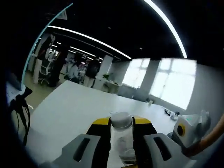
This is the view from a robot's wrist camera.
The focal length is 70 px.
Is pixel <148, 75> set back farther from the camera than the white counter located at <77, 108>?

yes

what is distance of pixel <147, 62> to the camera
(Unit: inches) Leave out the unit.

138.5

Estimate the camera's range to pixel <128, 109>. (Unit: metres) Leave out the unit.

0.710

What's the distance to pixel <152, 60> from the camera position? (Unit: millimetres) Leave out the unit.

3231

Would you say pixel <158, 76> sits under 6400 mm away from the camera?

yes

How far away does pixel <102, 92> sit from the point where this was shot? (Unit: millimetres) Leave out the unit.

1041

